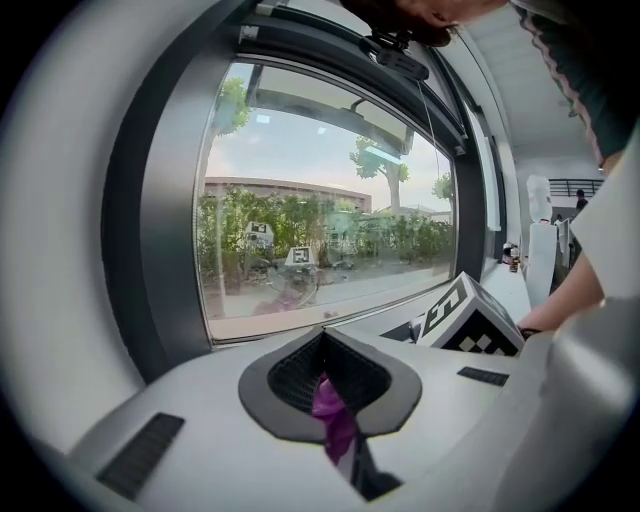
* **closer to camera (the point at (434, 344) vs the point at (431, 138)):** The point at (434, 344)
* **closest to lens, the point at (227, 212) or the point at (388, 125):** The point at (227, 212)
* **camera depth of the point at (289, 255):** 10.7 inches
